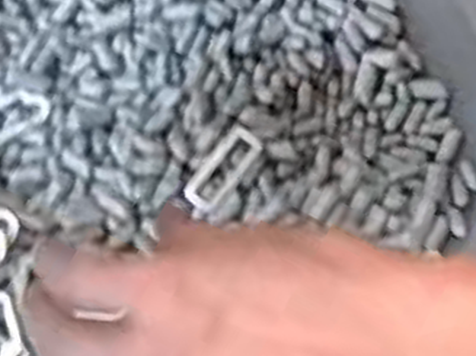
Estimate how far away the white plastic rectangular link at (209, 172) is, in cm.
44.4
